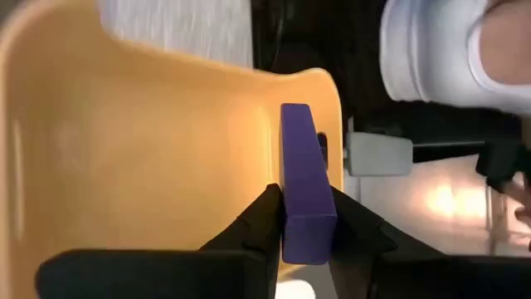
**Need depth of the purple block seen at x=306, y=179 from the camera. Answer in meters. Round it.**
0.09 meters

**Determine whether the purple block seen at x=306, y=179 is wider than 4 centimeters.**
no

